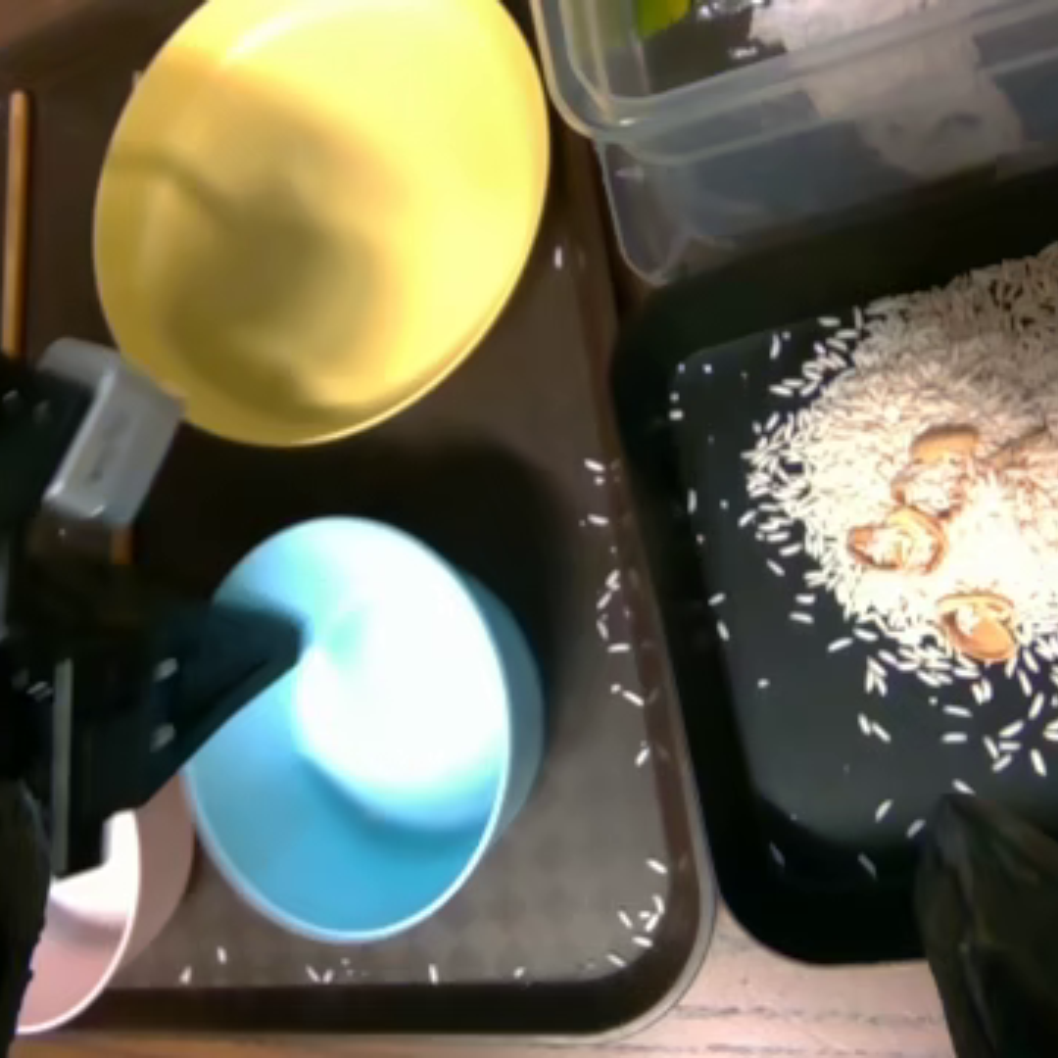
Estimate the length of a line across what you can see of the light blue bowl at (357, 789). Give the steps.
Real size ≈ 12.3 cm
Edges: (332, 938), (405, 533)
Size in the image = √((405 - 332)² + (938 - 533)²) = 412 px
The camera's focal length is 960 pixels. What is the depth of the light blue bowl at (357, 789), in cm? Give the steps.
Distance from the camera = focal length · real size / size in the image = 960 · 12.3 / 412 = 28.7 cm
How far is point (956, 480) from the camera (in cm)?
27.1
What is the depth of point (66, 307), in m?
0.399
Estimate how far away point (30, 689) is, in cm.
22.8
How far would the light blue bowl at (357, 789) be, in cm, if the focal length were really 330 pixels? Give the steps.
Distance from the camera = focal length · real size / size in the image = 330 · 12.3 / 412 = 9.9 cm
